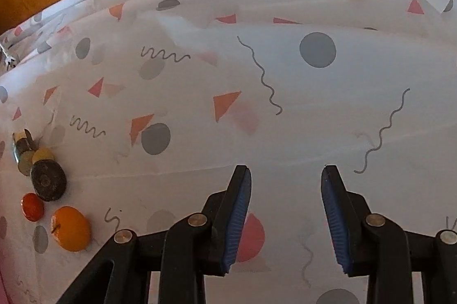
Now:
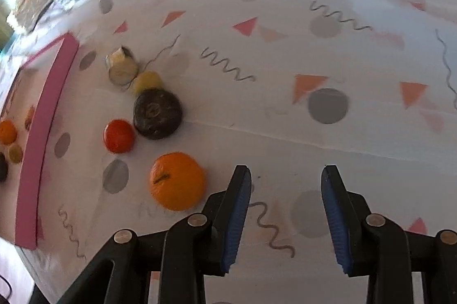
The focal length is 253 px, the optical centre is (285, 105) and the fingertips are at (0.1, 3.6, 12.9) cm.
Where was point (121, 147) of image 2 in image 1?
[35, 215]
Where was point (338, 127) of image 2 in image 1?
[165, 154]
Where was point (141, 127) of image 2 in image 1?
[42, 196]
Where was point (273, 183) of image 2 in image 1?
[130, 212]
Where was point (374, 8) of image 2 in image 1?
[189, 37]
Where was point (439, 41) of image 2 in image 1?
[245, 46]
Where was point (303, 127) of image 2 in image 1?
[141, 162]
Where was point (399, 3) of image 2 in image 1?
[206, 24]
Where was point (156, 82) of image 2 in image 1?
[46, 154]
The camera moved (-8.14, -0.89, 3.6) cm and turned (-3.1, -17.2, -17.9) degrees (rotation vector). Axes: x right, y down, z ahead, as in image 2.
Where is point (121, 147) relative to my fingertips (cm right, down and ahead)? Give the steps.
Match in image 1: (35, 215)
Lens distortion: too large to triangulate
Depth ≈ 16.9 cm
Right of the camera ≈ -13.2 cm
Down from the camera ≈ 3.4 cm
Offset = (right, down, depth) − fingertips = (-13.2, 3.4, 16.9) − (0.1, 3.6, 12.9) = (-13.3, -0.2, 4.0) cm
Between the fingers? no
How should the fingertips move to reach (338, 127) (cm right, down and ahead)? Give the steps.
Match in image 1: (165, 154)
Lens distortion: too large to triangulate
Depth ≈ 17.2 cm
Right of the camera = (x − centre x) × depth ÷ focal length = (338 − 285) × 17.2 ÷ 253 = 3.6 cm
Down from the camera = (y − centre y) × depth ÷ focal length = (127 − 105) × 17.2 ÷ 253 = 1.5 cm
Offset = (right, down, depth) − fingertips = (3.6, 1.5, 17.2) − (0.1, 3.6, 12.9) = (3.5, -2.1, 4.3) cm
Between the fingers? no
